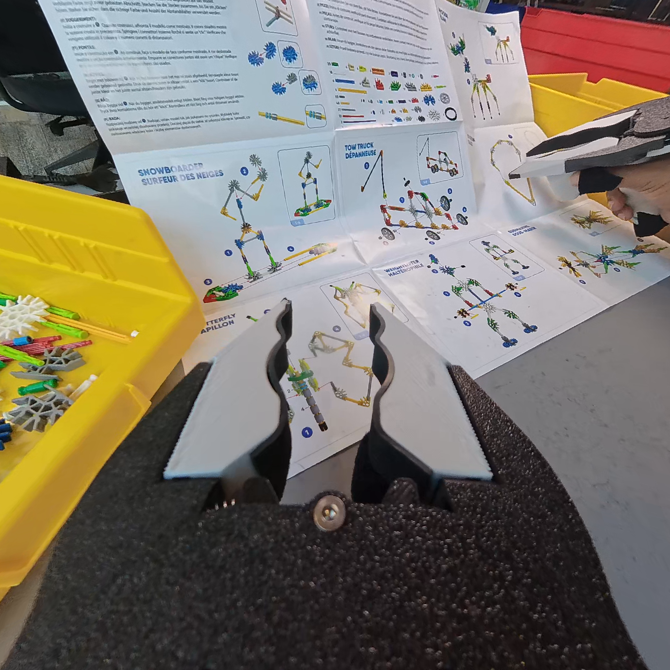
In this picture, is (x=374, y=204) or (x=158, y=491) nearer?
(x=158, y=491)

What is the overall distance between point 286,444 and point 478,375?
0.612 ft

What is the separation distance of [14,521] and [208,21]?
0.327 metres

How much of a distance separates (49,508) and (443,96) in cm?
47.9

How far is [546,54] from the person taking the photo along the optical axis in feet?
1.797

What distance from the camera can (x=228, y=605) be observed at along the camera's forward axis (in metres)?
0.041

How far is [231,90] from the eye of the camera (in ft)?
0.750

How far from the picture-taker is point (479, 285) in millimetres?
284

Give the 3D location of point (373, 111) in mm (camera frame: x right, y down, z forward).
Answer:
(39, -228, 287)

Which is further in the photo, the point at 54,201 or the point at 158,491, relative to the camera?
the point at 54,201

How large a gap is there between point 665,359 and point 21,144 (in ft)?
10.196

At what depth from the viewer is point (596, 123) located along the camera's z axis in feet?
1.057

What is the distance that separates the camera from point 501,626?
0.131 feet

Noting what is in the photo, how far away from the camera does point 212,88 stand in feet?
0.734

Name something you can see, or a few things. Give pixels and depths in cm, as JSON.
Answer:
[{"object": "grey table", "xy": [580, 417], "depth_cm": 20.3}]

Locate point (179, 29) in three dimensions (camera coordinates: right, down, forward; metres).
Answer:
(-0.115, -0.227, 0.209)

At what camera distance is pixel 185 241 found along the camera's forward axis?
24.7 cm

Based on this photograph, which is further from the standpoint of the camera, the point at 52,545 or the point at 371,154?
the point at 371,154
